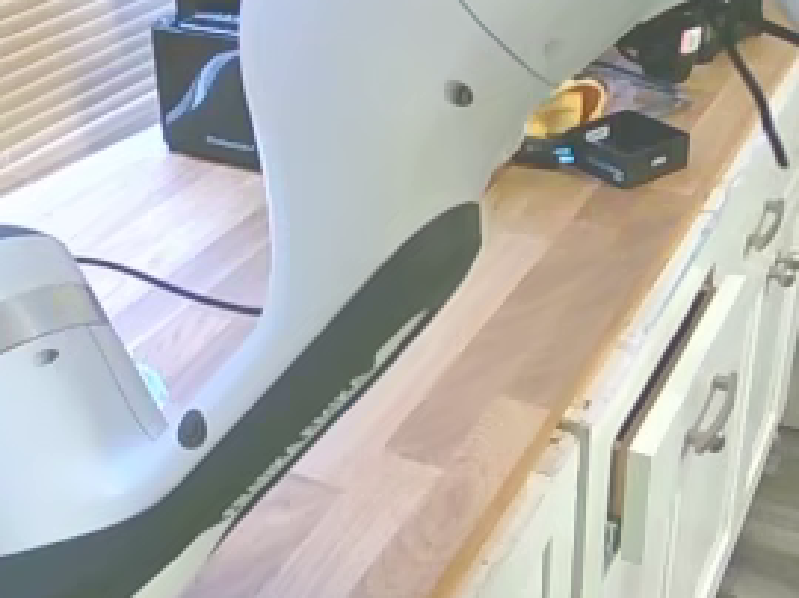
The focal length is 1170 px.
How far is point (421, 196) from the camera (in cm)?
37.4
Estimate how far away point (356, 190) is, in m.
0.370
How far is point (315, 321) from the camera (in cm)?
38.8
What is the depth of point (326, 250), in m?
0.378
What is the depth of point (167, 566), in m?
0.434
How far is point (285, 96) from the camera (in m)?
0.371
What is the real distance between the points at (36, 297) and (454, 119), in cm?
19.8
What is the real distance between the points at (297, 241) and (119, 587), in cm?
15.3
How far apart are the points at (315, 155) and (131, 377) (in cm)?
15.9
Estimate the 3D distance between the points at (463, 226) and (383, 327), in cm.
4.3
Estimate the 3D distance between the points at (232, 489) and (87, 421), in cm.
7.1
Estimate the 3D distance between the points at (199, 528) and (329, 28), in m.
0.191
